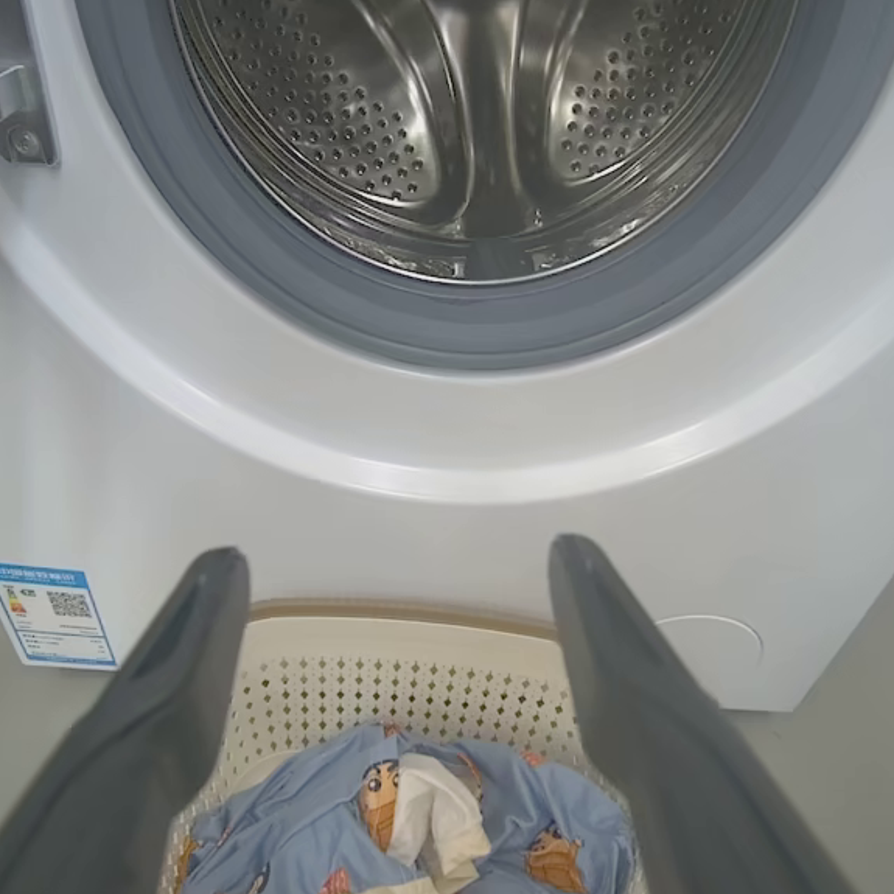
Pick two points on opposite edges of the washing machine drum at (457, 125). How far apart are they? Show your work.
True size: about 30.6 cm
Edge pixels: (122, 125), (860, 125)
Apparent size = 860 - 122 = 738 px
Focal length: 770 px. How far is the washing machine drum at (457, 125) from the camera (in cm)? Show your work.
Distance from the camera = focal length * true size / apparent size = 770 * 30.6 / 738 = 31.9 cm
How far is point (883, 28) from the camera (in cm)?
28.9
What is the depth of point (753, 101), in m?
0.318
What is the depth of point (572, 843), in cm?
43.1
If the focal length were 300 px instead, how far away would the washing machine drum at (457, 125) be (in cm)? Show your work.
Distance from the camera = focal length * true size / apparent size = 300 * 30.6 / 738 = 12.4 cm
